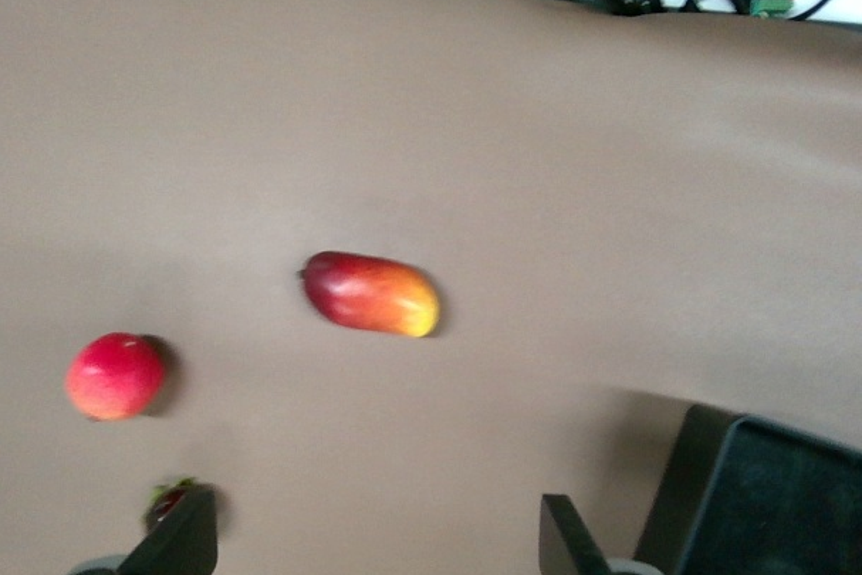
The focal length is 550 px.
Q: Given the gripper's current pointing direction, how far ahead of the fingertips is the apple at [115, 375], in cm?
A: 31.2
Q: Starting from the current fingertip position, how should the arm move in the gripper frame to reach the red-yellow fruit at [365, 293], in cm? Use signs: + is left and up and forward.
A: (2.8, 5.4, 29.0)
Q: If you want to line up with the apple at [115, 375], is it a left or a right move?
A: left
